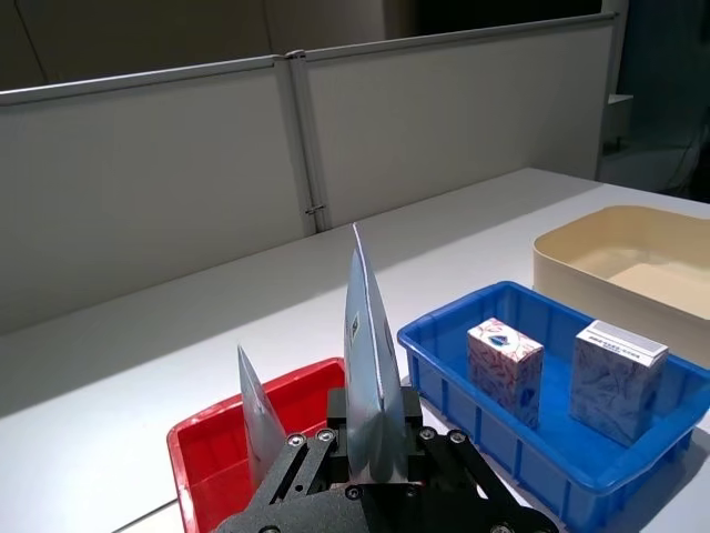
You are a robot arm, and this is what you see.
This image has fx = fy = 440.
I'd like the distance from the camera to the spot at pixel x=487, y=185. Give it in centimetres. Roughly is fine. 103 cm
I'd like the distance from the camera to the spot at pixel x=584, y=197. Give it in centimetres. Roughly is fine. 92 cm
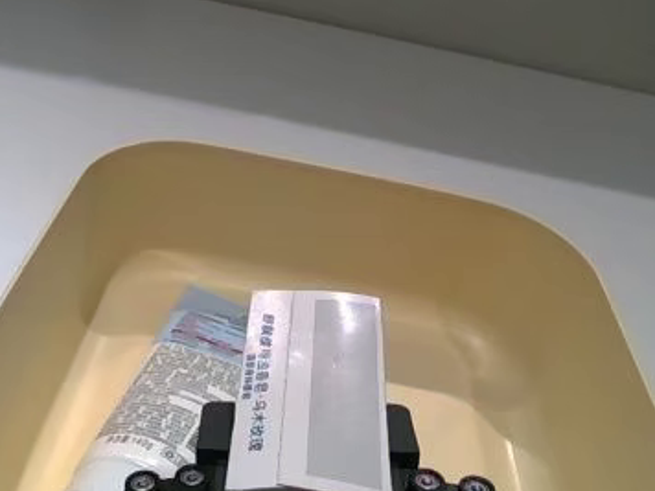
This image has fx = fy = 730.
I'd like the distance from the camera to the spot at pixel x=578, y=0. Give it in centimetres. Roughly is fine. 74 cm
I'd like the distance from the camera to the spot at pixel x=488, y=401. Give it in centimetres. Roughly is fine. 38 cm
